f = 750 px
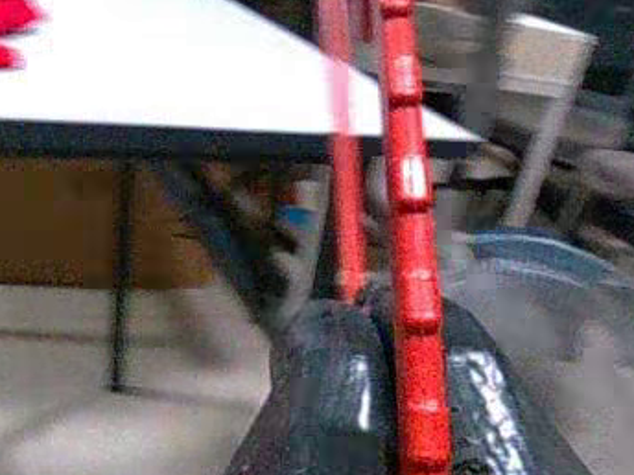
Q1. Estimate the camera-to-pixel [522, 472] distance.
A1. 6.2 centimeters

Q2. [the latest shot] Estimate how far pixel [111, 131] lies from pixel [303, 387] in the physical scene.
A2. 40.4 centimeters

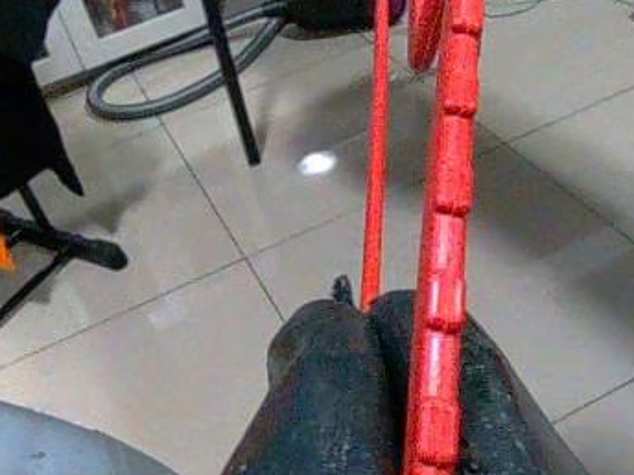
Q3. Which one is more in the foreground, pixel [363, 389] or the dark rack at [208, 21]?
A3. Pixel [363, 389]

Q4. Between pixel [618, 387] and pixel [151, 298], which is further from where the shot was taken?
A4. Pixel [151, 298]

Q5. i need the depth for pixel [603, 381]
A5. 97.0 centimeters

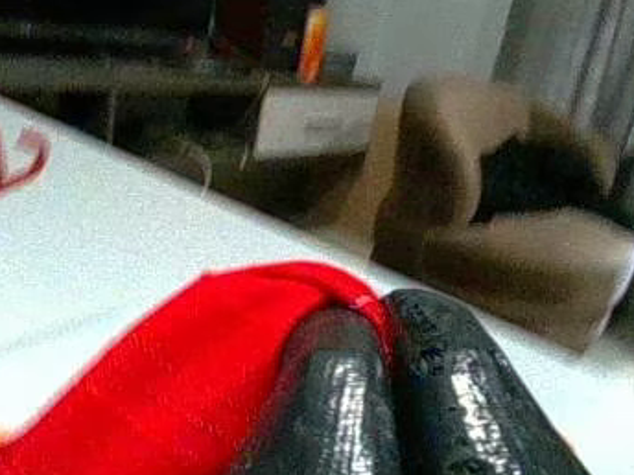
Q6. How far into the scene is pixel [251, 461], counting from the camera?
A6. 6.5 centimeters

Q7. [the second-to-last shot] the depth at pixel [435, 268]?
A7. 6.4 centimeters

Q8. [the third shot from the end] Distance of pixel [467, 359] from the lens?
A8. 7.1 centimeters

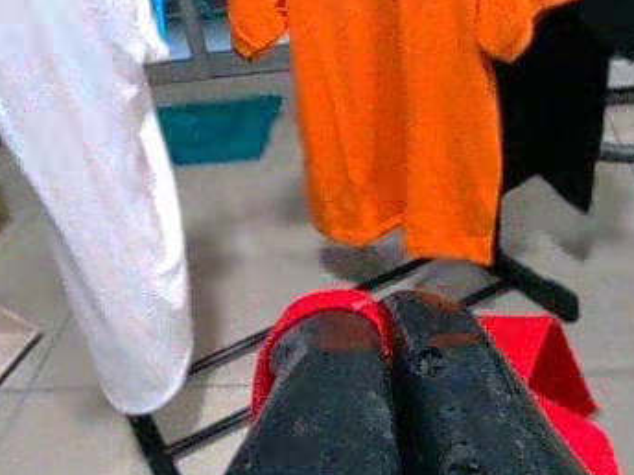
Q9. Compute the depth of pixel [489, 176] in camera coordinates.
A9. 97.9 centimeters

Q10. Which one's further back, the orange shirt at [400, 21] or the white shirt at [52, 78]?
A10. The orange shirt

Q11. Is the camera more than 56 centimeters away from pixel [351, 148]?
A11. Yes

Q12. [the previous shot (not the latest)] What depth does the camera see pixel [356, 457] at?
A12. 6.1 centimeters

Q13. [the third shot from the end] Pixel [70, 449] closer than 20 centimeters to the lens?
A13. No

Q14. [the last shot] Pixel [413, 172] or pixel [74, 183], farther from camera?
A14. Pixel [413, 172]

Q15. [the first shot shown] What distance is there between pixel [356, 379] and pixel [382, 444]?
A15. 0.7 centimeters

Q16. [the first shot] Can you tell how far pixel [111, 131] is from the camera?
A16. 44.6 centimeters

